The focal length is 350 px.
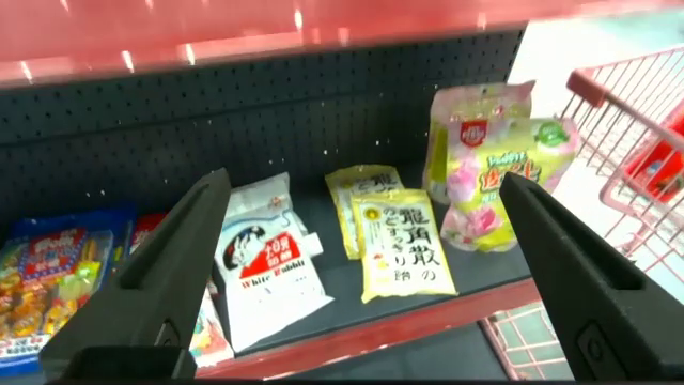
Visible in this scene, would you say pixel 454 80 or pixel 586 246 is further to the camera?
pixel 454 80

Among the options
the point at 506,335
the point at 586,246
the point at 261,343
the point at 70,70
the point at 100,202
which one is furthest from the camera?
the point at 506,335

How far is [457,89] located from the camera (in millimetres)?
492

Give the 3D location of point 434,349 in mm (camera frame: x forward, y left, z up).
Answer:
(827, -216, -353)

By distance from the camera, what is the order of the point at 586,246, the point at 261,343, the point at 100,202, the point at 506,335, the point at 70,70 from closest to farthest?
1. the point at 586,246
2. the point at 70,70
3. the point at 261,343
4. the point at 100,202
5. the point at 506,335

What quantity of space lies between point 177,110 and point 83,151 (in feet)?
0.479

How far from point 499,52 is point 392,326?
47.0 centimetres

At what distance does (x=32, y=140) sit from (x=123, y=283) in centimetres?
54.4

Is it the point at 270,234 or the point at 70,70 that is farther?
the point at 270,234

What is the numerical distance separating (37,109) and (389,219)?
0.499 metres

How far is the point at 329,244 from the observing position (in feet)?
1.806

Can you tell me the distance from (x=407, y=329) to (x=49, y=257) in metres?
0.510

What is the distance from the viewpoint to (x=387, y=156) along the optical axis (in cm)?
66.4

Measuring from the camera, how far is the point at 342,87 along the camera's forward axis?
1.789 feet

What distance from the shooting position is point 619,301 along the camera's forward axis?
0.076 meters

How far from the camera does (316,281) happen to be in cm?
48.5

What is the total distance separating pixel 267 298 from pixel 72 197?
0.351 m

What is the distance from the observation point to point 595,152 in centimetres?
51.5

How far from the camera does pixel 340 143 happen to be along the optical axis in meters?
0.613

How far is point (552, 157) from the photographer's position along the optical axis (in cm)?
46.1

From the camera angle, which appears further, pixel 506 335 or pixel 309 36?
pixel 506 335

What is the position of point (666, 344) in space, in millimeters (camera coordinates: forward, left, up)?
(67, -62, -28)

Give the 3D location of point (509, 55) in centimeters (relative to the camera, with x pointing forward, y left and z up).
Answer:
(59.0, -28.1, 24.3)
